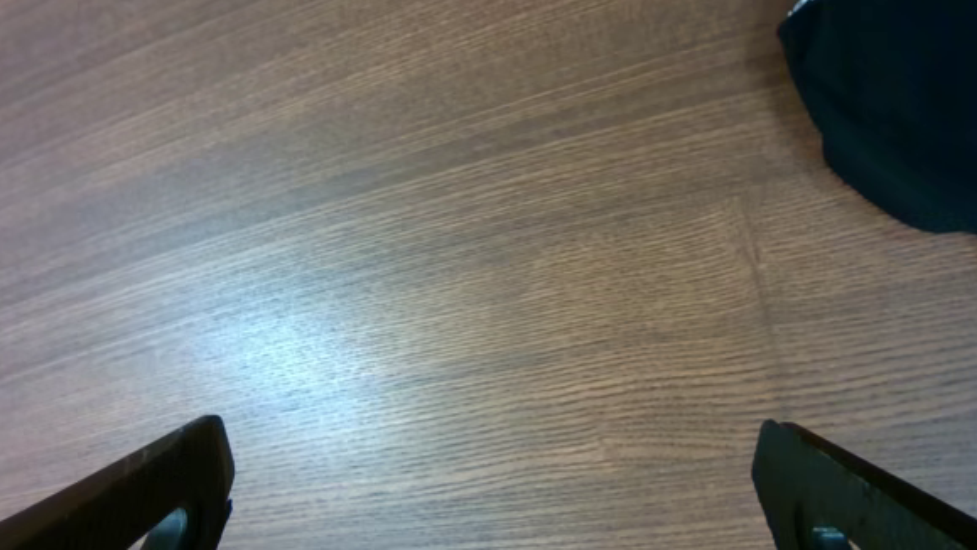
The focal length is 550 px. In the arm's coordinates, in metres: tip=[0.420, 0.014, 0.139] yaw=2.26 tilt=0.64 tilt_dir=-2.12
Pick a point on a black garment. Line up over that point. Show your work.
Black garment: at (917, 46)
Spot straight below the gripper: (586, 381)
Gap right in the image ≈ 0.127 m
Gap up in the image ≈ 0.125 m
Image right, in the arm's axes = (cos(yaw), sin(yaw)) = (cos(2.26), sin(2.26)) = (-0.636, 0.772)
Image up, in the arm's axes = (-sin(yaw), cos(yaw)) = (-0.772, -0.636)
Move = gap right × image right + gap up × image up = 0.127 × (-0.636, 0.772) + 0.125 × (-0.772, -0.636) = (-0.177, 0.019) m
New position = tip + move = (0.420, 0.014) + (-0.177, 0.019) = (0.243, 0.033) m
Distance to move = √((-0.177)² + 0.019²) = 0.178 m
Lined up to begin with (within 0.02 m)? 0.178 ≥ 0.02, so no
